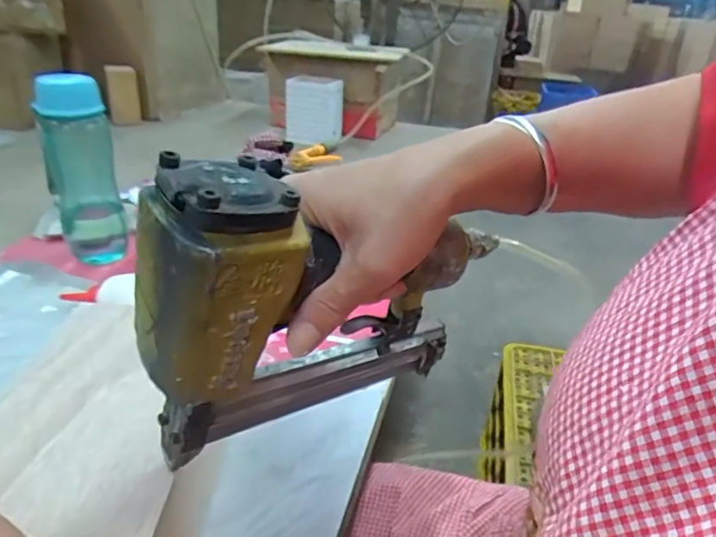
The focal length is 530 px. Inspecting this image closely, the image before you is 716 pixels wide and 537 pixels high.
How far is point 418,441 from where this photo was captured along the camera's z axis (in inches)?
54.39

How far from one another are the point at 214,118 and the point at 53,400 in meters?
1.264

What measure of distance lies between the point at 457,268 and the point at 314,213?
11.0cm

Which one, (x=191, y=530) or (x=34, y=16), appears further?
(x=34, y=16)

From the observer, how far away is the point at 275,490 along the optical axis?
39.7 cm

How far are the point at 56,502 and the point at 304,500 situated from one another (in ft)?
0.552

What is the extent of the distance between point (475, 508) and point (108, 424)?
11.46 inches

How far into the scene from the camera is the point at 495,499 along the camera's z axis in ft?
1.461

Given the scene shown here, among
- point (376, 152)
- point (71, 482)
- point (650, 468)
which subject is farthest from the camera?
point (376, 152)

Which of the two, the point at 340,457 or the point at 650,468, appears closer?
the point at 650,468

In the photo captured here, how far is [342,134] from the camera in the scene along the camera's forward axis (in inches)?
55.17

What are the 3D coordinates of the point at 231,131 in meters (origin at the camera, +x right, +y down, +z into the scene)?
(-0.354, -0.387, 1.524)

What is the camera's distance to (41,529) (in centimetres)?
26.3

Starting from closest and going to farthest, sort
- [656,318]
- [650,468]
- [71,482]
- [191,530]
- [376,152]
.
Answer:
1. [650,468]
2. [656,318]
3. [71,482]
4. [191,530]
5. [376,152]

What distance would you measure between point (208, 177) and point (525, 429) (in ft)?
3.120

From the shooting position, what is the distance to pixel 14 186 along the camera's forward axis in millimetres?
932

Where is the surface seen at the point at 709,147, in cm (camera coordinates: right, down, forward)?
(19.4, -6.7, 28.5)

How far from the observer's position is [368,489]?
48.9 cm

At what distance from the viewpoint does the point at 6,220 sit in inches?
33.67

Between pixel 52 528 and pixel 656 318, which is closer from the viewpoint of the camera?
pixel 656 318

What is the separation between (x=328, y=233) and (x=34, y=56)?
4.318 feet

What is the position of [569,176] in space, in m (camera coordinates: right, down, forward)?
(0.123, -0.053, 0.302)

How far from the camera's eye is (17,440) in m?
0.315
